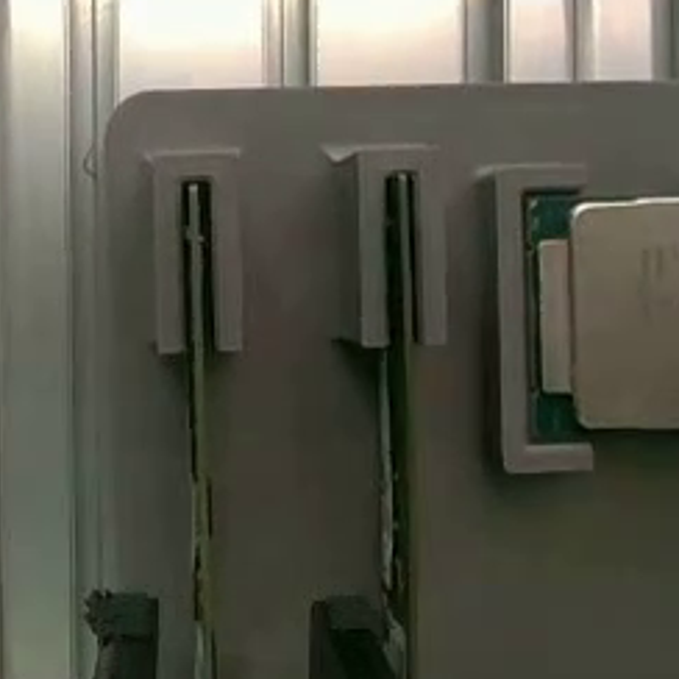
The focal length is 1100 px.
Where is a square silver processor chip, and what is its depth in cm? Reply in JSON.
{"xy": [672, 315], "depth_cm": 20.4}
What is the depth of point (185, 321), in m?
0.194
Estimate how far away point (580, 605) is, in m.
0.218
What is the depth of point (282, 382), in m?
0.215
